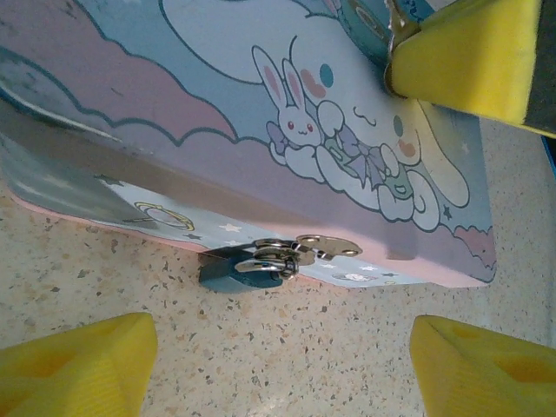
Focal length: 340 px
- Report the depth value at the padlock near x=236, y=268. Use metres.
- 0.120 metres or so.
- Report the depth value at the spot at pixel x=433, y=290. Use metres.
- 0.241 metres or so.
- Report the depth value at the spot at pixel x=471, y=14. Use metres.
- 0.091 metres or so.
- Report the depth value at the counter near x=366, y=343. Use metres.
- 0.189 metres or so.
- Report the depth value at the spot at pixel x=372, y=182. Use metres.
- 0.101 metres or so.
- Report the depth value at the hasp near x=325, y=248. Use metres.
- 0.099 metres or so.
